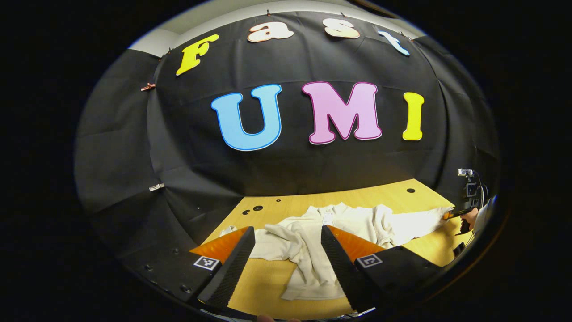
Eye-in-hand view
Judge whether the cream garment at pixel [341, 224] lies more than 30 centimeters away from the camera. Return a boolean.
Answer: True
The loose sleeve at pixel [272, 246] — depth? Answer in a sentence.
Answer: I'd say 41 centimeters.
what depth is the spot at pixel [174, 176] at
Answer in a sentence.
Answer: Its depth is about 63 centimeters.
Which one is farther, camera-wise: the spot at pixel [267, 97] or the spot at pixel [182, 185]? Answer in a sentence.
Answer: I'd go with the spot at pixel [182, 185].
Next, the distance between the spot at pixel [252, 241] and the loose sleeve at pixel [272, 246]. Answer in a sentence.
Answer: The distance is about 36 centimeters.
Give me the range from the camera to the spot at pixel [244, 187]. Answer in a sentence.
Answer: It's about 77 centimeters away.
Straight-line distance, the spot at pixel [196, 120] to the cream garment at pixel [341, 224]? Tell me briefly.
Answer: 83 centimeters
